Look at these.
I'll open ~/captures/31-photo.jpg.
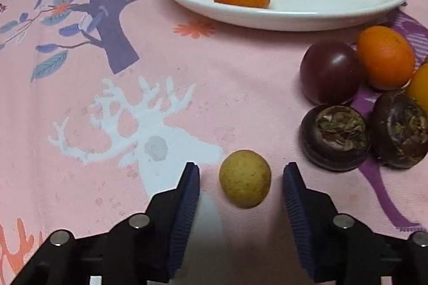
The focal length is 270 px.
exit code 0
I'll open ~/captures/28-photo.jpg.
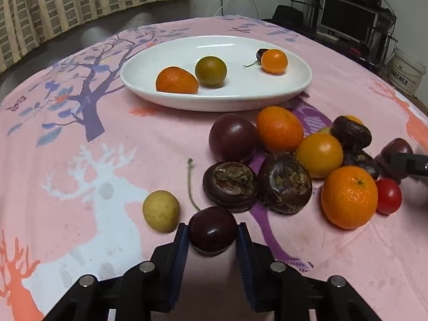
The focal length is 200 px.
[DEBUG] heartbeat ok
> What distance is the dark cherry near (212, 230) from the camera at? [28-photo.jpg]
10.8cm
